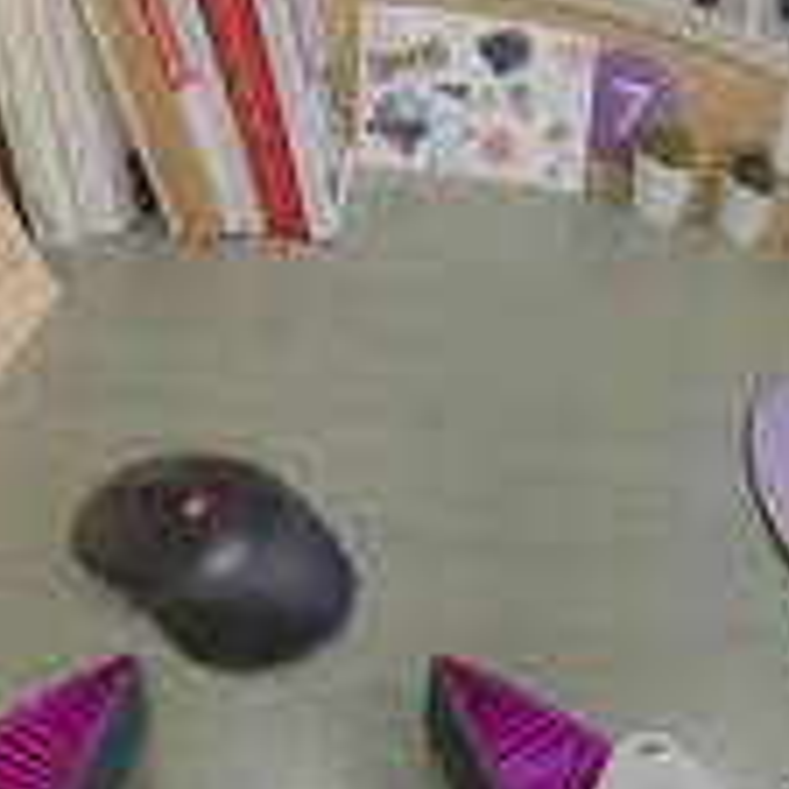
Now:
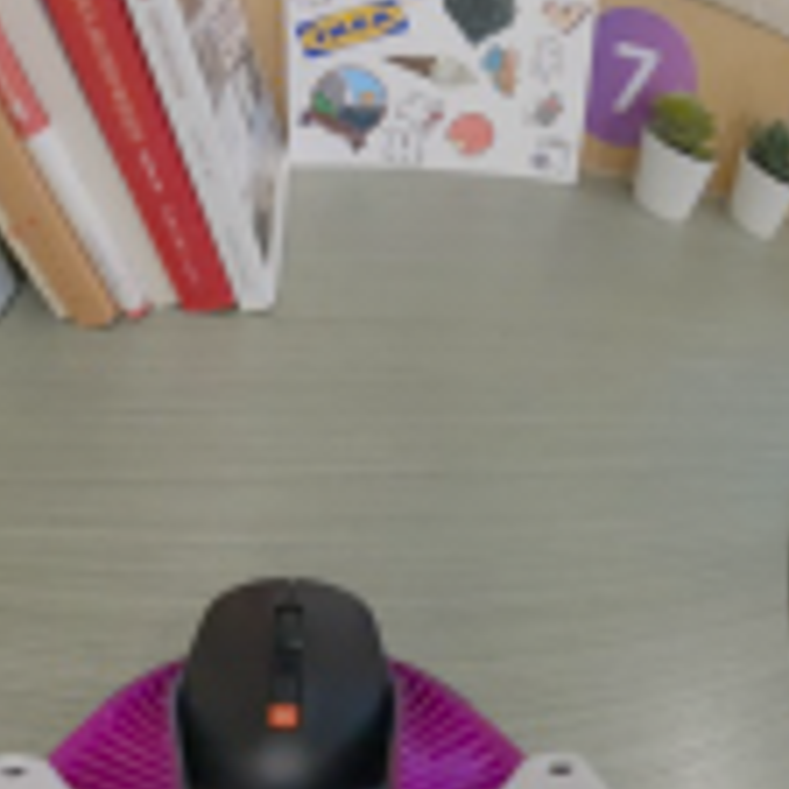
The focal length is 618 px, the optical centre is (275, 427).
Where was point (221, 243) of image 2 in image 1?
[302, 180]
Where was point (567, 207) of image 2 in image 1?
[574, 211]
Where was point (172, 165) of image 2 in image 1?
[274, 122]
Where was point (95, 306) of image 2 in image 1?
[203, 225]
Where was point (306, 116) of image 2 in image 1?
[370, 125]
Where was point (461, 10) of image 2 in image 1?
[490, 50]
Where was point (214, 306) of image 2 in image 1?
[292, 234]
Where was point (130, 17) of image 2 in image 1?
[257, 19]
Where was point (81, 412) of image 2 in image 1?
[186, 286]
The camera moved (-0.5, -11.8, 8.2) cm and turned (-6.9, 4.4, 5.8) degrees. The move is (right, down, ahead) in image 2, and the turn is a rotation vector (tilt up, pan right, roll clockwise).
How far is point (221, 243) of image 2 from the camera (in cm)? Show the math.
Same point in image 1: (302, 180)
Lens distortion: too large to triangulate
Depth: about 27.4 cm
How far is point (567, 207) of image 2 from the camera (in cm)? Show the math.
Same point in image 1: (574, 211)
Lens distortion: too large to triangulate
Depth: about 37.1 cm
